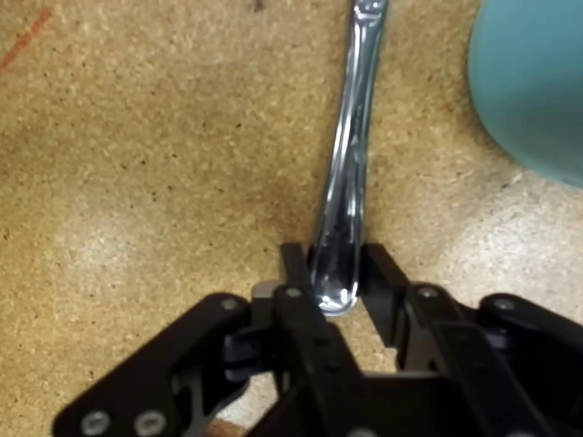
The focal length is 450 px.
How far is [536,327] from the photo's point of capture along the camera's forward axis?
0.12 m

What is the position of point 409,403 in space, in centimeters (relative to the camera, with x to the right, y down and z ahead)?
(2.3, 3.7, 9.0)

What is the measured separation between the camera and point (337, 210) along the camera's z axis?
6.54 inches

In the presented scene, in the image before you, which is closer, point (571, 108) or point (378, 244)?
point (571, 108)

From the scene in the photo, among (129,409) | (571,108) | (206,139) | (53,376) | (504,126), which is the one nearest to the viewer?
(129,409)

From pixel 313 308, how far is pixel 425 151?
81mm

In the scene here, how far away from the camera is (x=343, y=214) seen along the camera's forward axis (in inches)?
6.56

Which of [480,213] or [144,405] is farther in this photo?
[480,213]

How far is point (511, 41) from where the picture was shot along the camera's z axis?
127 mm

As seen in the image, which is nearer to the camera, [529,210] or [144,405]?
[144,405]

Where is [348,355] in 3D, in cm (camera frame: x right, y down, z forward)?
(1.2, 2.9, 9.5)

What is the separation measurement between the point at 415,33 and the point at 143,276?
135 mm

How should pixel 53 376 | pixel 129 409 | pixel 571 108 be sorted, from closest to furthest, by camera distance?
pixel 129 409 → pixel 571 108 → pixel 53 376

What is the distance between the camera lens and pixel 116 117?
161 millimetres

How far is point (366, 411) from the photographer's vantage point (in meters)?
0.08

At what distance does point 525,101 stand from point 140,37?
0.12 meters

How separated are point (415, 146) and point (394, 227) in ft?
0.10

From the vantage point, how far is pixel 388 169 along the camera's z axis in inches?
6.65

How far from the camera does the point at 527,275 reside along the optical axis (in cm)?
18.1

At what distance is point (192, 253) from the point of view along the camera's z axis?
0.574 ft

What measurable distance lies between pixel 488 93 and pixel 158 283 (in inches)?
5.38

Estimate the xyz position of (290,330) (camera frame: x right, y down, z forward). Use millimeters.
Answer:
(0, 26, 102)

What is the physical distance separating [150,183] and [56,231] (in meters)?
0.04
